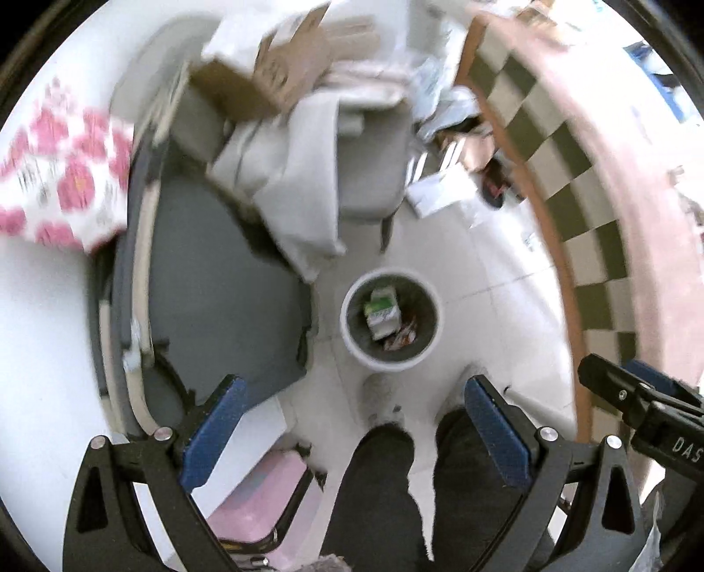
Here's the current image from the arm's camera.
**What's the z-distance of the spot at pixel column 529, row 382 from the camera?
A. 380 cm B. 176 cm C. 82 cm**
C. 82 cm

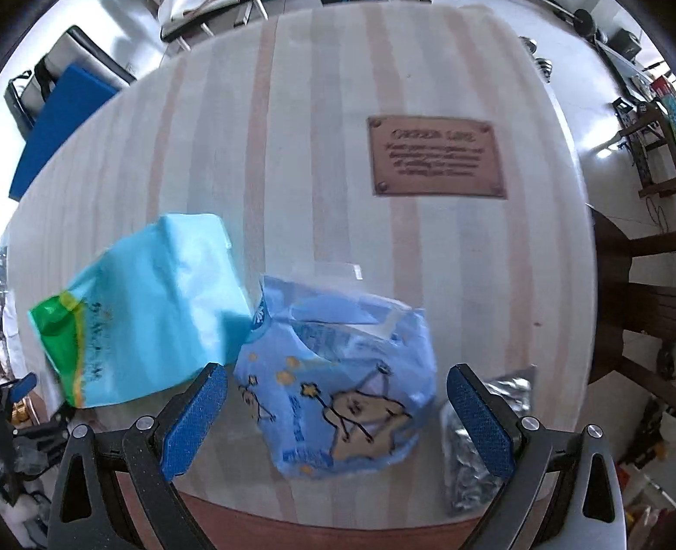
**What's the z-distance of the spot at pixel column 396, row 440 from the camera?
A. 6 cm B. 11 cm C. 24 cm**
B. 11 cm

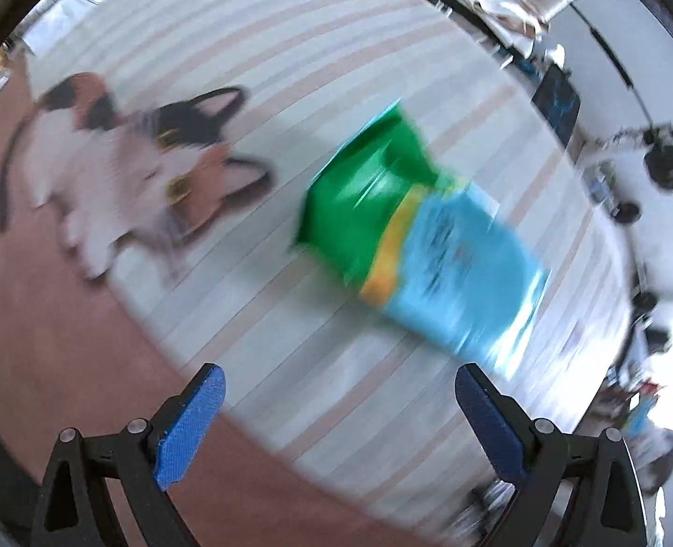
**What's the z-distance of the spot at pixel column 522, row 121 from the camera?
A. 32 cm B. 16 cm C. 8 cm**
A. 32 cm

